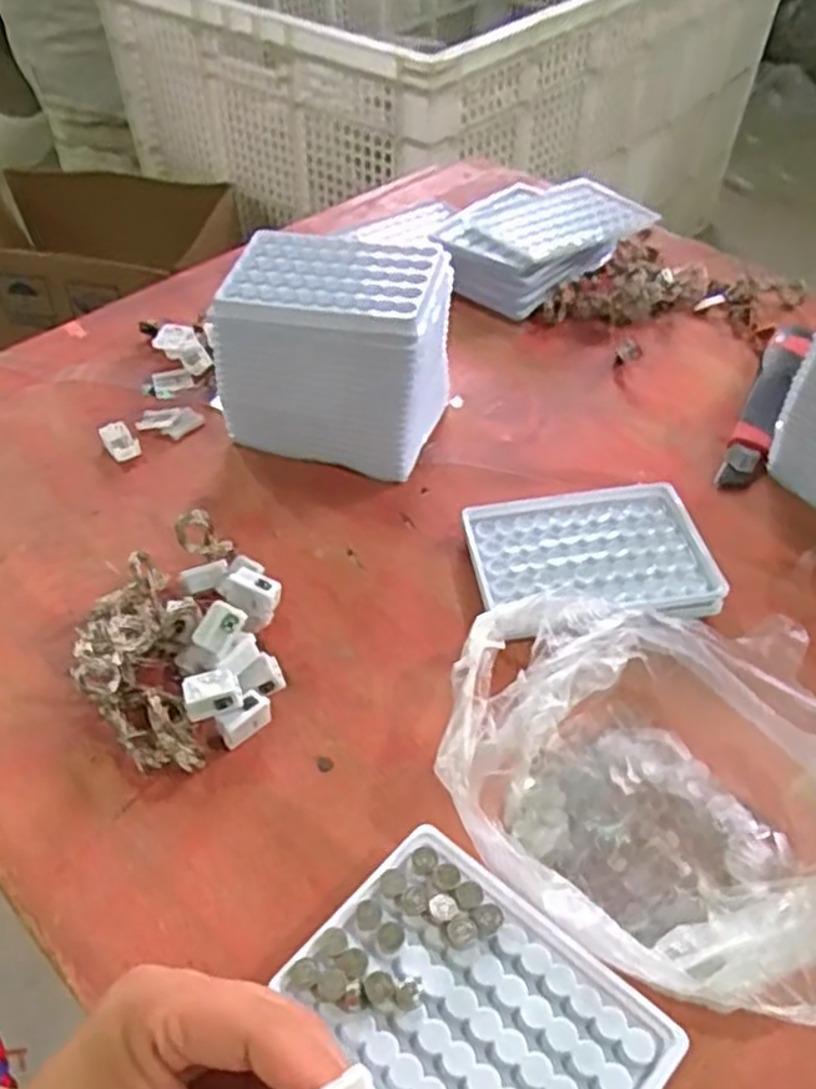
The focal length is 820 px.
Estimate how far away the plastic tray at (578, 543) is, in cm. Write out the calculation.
Opposite edges: (469, 554), (711, 554)
True size ≈ 14.1 cm
Size in pixels = 711 - 469 = 242 px
Depth = focal length · true size / size in pixels = 820 · 14.1 / 242 = 47.8 cm
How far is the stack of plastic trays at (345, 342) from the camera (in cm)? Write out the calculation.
Opposite edges: (329, 234), (329, 466)
True size ≈ 14.9 cm
Size in pixels = 466 - 234 = 232 px
Depth = focal length · true size / size in pixels = 820 · 14.9 / 232 = 52.7 cm
